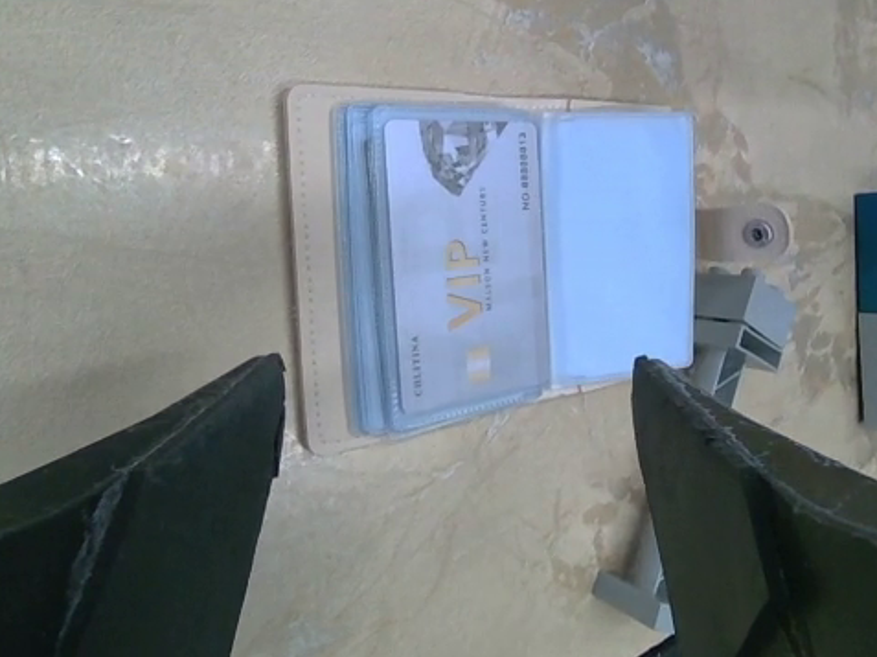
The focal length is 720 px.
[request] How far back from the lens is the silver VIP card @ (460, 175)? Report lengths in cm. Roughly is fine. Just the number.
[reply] 22
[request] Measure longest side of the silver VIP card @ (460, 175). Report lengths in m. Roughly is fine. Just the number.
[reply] 0.09
